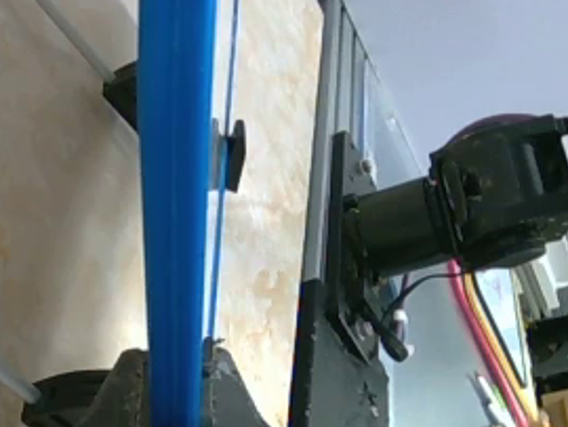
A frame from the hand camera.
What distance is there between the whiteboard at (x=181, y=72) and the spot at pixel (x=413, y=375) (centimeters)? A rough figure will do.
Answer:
63
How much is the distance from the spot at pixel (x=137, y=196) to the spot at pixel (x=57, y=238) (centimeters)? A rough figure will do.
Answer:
7
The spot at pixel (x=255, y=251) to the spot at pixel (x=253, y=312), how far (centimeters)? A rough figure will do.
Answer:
4
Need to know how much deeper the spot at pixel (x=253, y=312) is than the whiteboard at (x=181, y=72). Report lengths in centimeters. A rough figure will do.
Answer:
35
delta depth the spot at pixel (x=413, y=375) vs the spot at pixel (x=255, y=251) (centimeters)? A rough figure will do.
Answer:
22
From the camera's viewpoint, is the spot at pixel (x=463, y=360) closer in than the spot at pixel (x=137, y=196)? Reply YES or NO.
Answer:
NO.
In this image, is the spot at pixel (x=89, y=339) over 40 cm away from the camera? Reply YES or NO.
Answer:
NO.
